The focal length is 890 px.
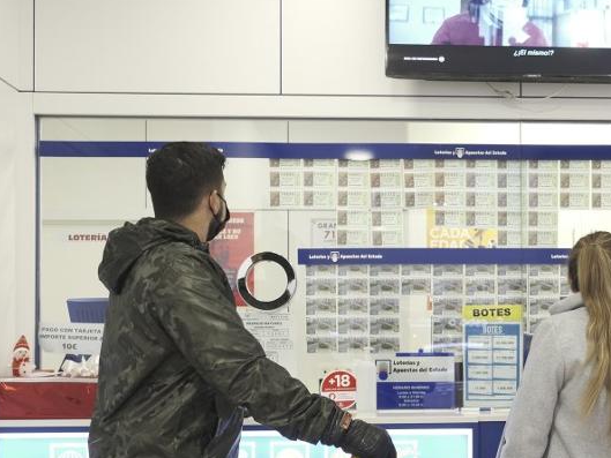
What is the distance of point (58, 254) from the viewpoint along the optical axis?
11.9ft

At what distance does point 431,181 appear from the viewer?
3544 millimetres

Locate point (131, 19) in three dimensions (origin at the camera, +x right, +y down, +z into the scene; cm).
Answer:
(-63, -78, 364)

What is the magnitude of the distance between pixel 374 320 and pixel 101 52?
4.72 ft

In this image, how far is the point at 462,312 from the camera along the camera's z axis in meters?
3.46

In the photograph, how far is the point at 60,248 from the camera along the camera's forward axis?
3.64m

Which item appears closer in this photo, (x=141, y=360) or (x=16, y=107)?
(x=141, y=360)

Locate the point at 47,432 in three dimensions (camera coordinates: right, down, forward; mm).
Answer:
(-878, 713, 3249)

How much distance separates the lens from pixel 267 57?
3575 mm

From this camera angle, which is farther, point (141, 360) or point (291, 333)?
point (291, 333)

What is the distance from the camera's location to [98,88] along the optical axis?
3631 mm

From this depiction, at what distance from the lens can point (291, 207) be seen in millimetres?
3586

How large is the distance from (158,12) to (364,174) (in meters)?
0.98

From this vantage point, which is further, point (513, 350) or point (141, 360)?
point (513, 350)

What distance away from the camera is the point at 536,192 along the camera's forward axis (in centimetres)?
349

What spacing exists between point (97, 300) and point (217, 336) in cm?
162

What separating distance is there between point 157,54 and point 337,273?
1064 millimetres

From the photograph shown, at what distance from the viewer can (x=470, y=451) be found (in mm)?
3086

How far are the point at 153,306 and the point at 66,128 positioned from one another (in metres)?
1.70

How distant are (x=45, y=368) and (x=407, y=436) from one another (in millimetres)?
1404

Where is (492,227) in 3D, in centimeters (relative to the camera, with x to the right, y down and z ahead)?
(74, -1, 350)
